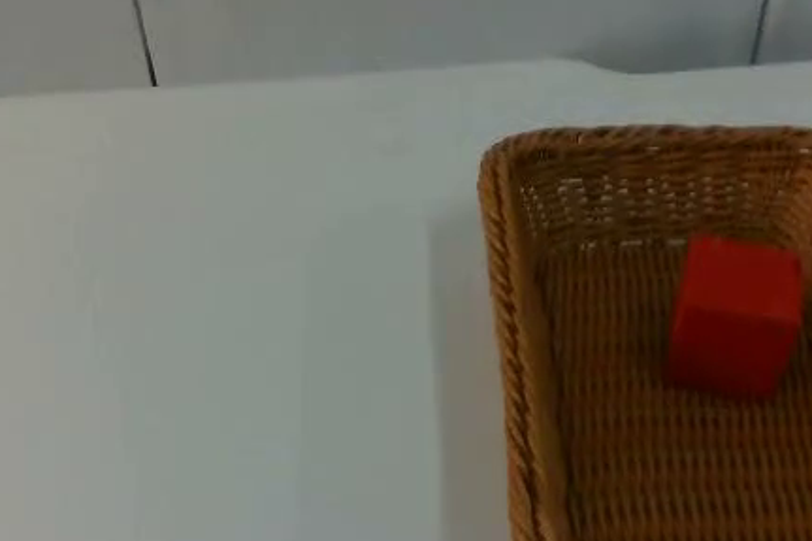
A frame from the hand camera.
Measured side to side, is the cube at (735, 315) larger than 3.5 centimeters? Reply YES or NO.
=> YES
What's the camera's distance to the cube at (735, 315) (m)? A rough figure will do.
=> around 0.50 meters
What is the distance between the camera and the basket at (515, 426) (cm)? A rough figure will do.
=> around 45 centimeters
